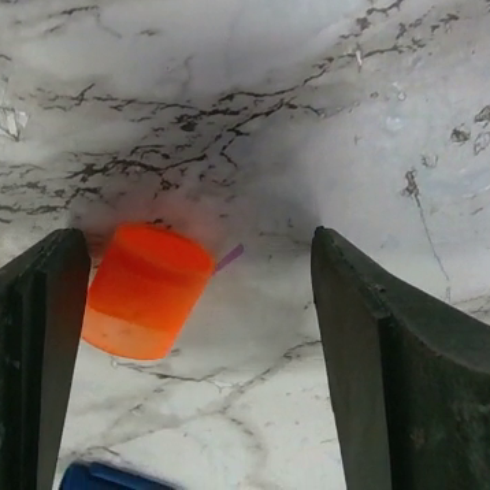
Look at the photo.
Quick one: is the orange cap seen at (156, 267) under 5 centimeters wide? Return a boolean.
true
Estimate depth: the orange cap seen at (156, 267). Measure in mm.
The camera is 145 millimeters from the orange cap seen at (156, 267).
